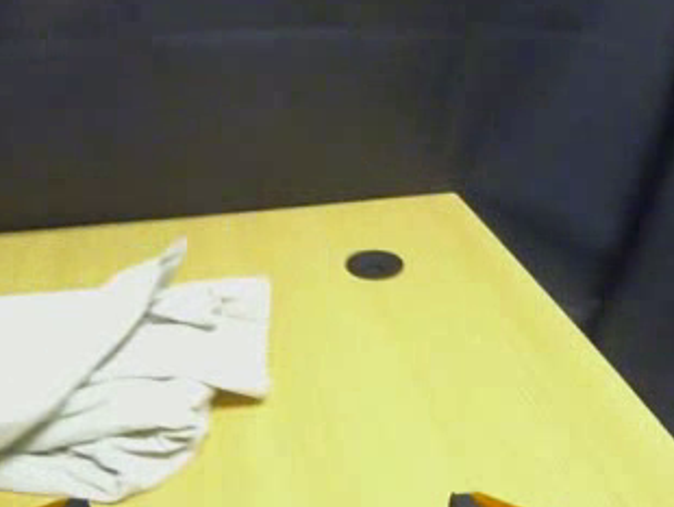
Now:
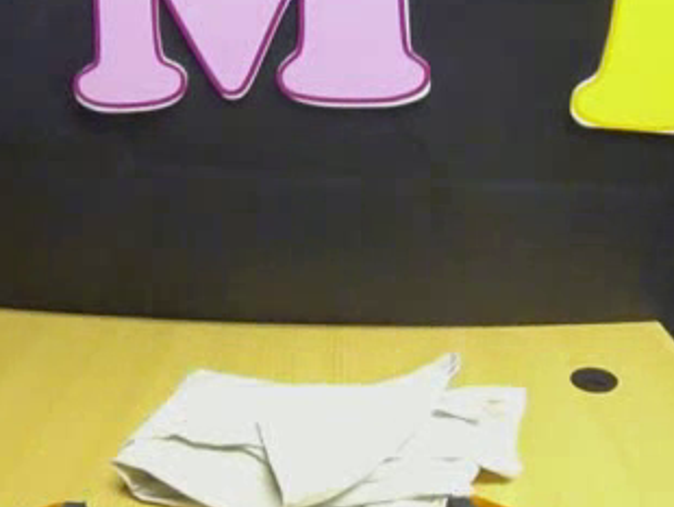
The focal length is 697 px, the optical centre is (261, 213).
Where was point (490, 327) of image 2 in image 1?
[252, 212]
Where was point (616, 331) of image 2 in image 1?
[402, 206]
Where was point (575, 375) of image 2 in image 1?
[351, 261]
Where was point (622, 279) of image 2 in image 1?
[401, 144]
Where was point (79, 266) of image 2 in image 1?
out of view
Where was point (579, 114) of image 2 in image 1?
out of view
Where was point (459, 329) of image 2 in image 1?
[207, 221]
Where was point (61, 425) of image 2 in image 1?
out of view
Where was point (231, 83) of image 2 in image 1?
out of view
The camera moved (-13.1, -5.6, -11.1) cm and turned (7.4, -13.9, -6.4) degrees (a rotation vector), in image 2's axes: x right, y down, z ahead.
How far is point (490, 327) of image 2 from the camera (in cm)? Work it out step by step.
Same point in image 1: (252, 212)
Lens distortion: too large to triangulate
Estimated depth ≈ 82.6 cm
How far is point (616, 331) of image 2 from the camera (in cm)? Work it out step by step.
Same point in image 1: (402, 206)
Lens distortion: too large to triangulate
Estimated depth ≈ 79.5 cm
